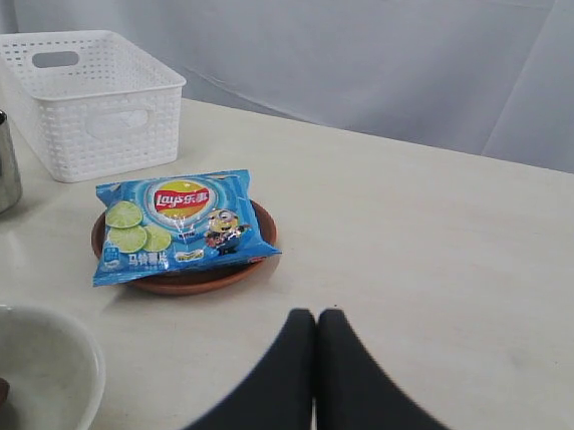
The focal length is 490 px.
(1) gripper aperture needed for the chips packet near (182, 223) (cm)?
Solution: 11.3
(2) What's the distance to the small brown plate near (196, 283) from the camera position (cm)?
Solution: 38.1
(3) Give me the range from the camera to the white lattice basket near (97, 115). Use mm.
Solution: 474
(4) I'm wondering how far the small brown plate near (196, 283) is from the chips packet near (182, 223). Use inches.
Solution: 1.9
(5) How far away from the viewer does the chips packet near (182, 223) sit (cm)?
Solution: 38.5
